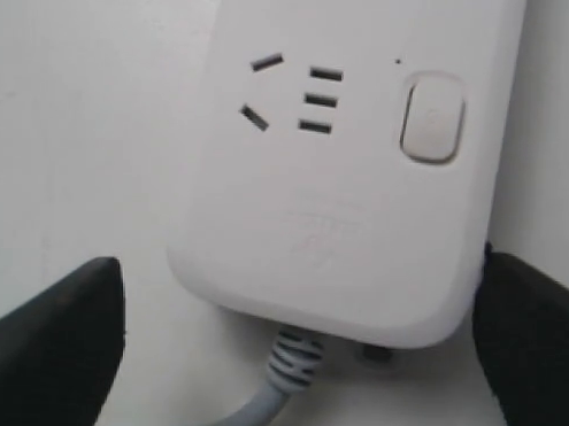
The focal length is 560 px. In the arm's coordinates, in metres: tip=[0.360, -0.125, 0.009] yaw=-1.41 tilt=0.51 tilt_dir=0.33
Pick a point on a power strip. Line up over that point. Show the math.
Power strip: at (358, 80)
Where the gripper would land: (303, 318)
Gap right in the image ≈ 0.012 m
Gap up in the image ≈ 0.049 m
Image right, in the arm's axes = (cos(yaw), sin(yaw)) = (cos(-1.41), sin(-1.41)) = (0.160, -0.987)
Image up, in the arm's axes = (-sin(yaw), cos(yaw)) = (0.987, 0.160)
Move = gap right × image right + gap up × image up = 0.012 × (0.160, -0.987) + 0.049 × (0.987, 0.160) = (0.050, -0.004) m
New position = tip + move = (0.360, -0.125) + (0.050, -0.004) = (0.410, -0.129) m
Distance to move = √(0.050² + (-0.004)²) = 0.050 m
Lined up already (within 0.02 m)? 0.050 ≥ 0.02, so no
